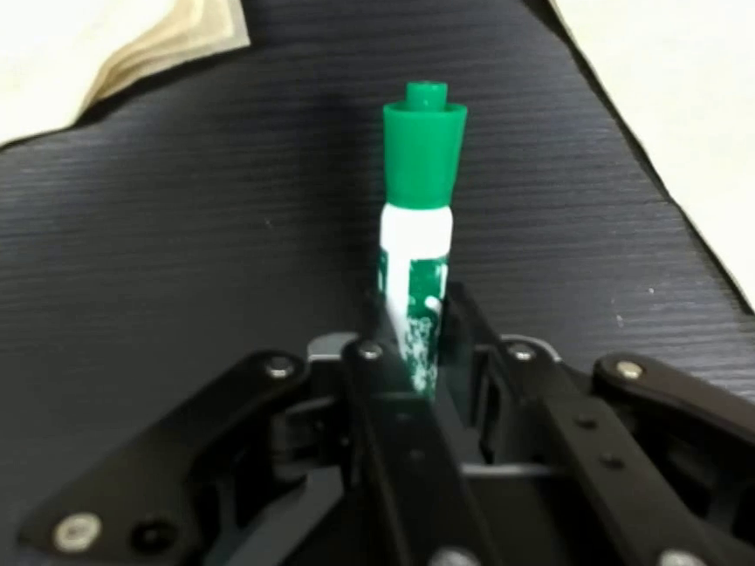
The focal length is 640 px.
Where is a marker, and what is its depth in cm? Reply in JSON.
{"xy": [422, 119], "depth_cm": 13.1}
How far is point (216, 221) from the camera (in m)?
0.180
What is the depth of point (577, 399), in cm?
10.4
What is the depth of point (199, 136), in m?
0.172
